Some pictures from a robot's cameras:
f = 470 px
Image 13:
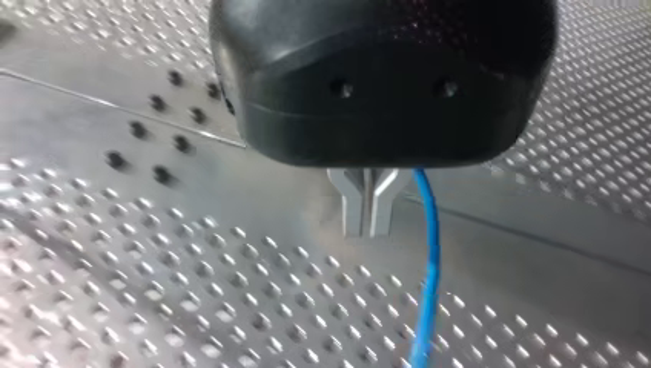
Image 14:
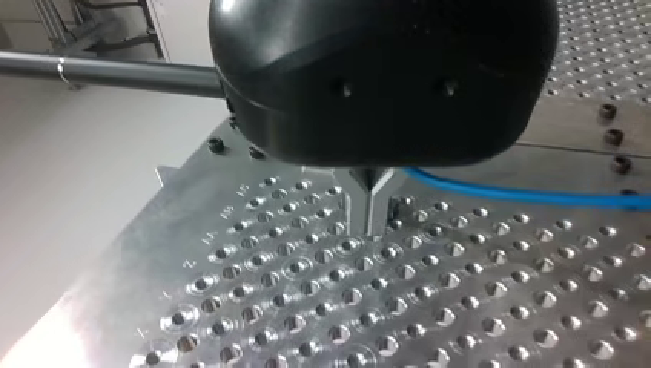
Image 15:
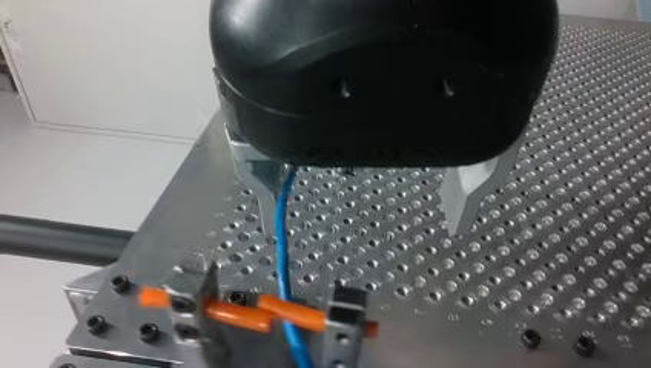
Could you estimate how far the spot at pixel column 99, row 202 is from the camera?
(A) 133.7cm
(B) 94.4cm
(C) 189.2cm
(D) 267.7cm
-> A
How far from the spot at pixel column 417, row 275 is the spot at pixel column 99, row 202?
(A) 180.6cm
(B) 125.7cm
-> B
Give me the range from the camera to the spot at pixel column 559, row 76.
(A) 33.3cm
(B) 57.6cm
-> B
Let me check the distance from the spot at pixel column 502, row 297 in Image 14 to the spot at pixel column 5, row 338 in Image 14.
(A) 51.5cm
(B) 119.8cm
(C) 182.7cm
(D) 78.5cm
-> B
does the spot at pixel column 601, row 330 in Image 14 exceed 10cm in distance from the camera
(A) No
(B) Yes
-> B
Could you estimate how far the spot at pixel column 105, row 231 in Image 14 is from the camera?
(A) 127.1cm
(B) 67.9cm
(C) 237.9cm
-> A
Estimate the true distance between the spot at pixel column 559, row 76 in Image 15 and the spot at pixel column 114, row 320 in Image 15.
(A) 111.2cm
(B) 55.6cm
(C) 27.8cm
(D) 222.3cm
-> B
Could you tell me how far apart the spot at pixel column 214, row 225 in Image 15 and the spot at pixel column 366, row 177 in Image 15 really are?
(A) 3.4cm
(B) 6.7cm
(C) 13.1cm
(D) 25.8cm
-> C
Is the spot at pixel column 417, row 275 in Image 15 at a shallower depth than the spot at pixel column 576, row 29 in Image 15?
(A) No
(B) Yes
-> B
